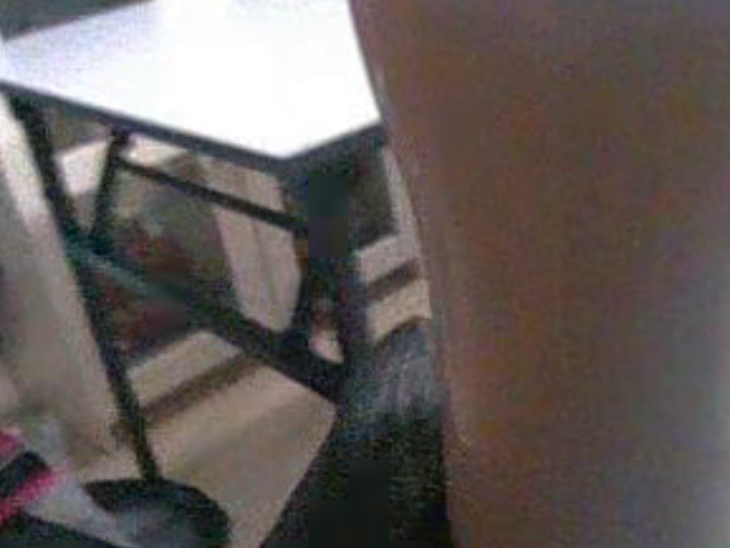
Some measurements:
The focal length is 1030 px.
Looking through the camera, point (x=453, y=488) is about 6.3 centimetres away.
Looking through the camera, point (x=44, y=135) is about 112.1 centimetres away.
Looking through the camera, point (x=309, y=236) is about 71.5 centimetres away.
